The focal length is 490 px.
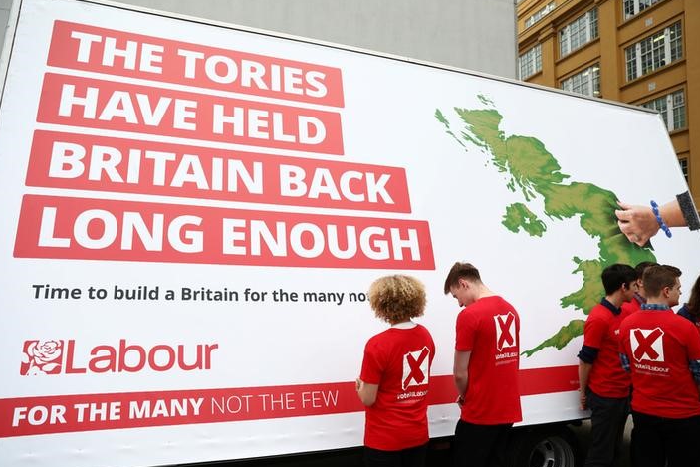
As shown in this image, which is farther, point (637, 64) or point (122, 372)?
point (637, 64)

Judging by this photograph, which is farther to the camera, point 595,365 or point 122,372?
point 595,365

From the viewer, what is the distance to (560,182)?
4.34 m

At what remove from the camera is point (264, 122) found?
347cm

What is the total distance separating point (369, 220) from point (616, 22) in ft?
88.9

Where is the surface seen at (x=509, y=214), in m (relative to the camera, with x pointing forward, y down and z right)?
(3.97, -0.15, 1.30)

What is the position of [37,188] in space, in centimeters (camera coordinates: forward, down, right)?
(276, -25, -177)

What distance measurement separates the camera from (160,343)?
268cm

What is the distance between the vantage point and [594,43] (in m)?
26.1

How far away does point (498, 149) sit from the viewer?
4.20 meters

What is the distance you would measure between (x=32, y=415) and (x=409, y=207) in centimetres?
259

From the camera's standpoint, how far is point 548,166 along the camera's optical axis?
4350 mm

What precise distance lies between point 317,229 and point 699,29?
2366cm

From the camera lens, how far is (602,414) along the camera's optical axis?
3.58 m

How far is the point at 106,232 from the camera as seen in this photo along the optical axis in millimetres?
2789

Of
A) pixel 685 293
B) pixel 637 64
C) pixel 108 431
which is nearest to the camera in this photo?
pixel 108 431

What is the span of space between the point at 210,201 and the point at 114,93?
974mm

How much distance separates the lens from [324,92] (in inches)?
148

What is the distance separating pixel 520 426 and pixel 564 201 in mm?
1979

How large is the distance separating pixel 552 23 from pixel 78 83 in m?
31.5

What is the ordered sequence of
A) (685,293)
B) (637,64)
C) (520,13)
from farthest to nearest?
(520,13) > (637,64) > (685,293)

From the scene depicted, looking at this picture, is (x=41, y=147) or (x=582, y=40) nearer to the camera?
(x=41, y=147)

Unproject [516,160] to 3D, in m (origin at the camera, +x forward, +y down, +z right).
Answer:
(4.23, -0.63, 1.45)
